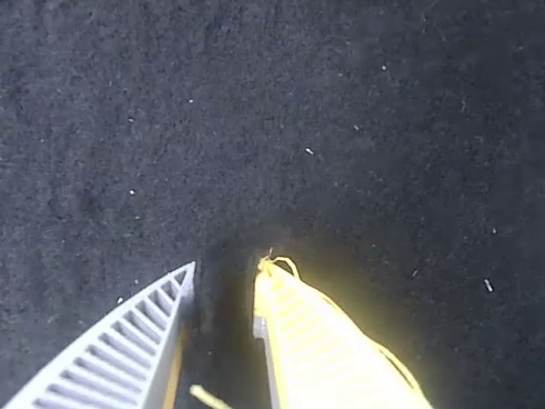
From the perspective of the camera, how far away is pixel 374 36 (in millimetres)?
140

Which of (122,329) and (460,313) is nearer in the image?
(122,329)

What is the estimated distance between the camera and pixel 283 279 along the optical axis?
0.119 metres

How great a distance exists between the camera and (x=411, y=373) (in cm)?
13.6

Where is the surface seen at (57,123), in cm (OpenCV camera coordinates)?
(-5.9, -2.2, 13.6)

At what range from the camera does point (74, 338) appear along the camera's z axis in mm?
133

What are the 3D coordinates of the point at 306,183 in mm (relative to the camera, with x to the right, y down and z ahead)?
(9, -6, 137)

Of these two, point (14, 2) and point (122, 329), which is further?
point (14, 2)

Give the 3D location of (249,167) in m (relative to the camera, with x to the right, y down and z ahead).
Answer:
(-0.006, -0.010, 0.137)

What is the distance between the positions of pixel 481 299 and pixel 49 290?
0.379 ft

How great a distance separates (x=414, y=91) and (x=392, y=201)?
3.1 centimetres

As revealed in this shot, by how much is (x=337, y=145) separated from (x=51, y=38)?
8.4cm

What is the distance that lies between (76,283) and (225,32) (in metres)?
0.079

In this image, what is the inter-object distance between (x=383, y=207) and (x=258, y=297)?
44 millimetres

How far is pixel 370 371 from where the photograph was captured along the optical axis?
0.090 metres

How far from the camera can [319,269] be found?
136 millimetres

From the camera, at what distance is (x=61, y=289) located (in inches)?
5.26

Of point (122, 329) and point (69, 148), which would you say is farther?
point (69, 148)

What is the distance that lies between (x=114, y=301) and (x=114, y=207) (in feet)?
0.083

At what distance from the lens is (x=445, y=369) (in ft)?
0.446

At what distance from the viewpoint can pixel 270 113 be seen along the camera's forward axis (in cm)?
13.8
